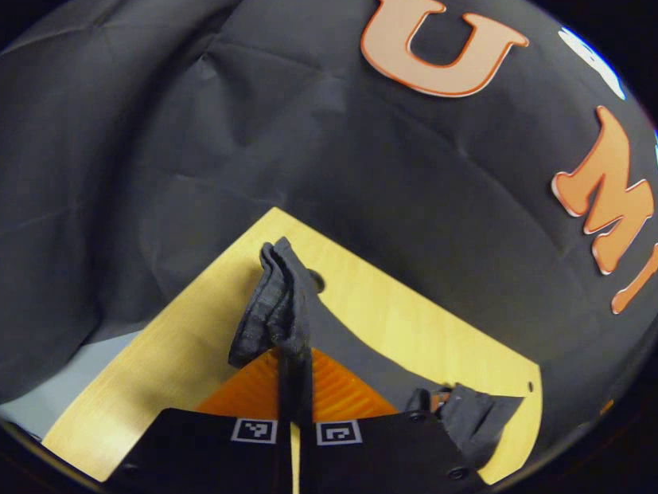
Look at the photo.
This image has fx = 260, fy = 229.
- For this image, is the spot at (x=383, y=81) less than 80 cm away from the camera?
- Yes
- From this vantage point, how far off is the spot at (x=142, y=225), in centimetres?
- 51.0 cm
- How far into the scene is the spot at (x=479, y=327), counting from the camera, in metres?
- 0.629 m
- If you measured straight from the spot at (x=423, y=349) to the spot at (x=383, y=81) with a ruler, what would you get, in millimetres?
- 569 mm
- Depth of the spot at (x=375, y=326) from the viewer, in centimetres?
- 44.3 cm
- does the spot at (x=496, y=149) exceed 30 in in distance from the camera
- No
